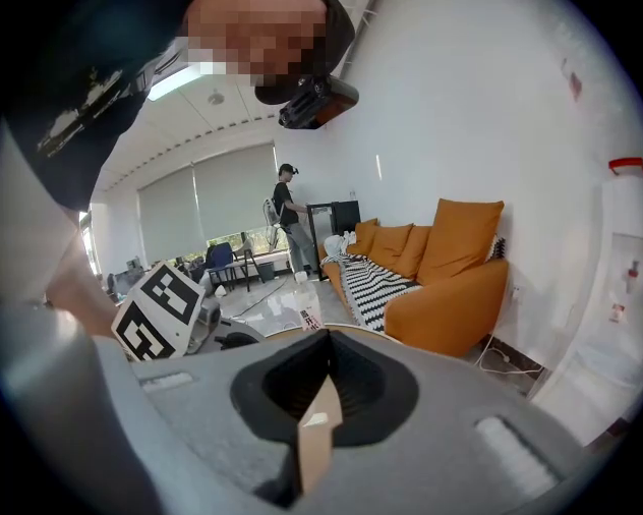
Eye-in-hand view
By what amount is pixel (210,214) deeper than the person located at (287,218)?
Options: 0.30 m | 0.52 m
0.52 m
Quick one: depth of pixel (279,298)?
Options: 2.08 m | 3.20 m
2.08 m
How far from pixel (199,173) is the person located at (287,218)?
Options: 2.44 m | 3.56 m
2.44 m
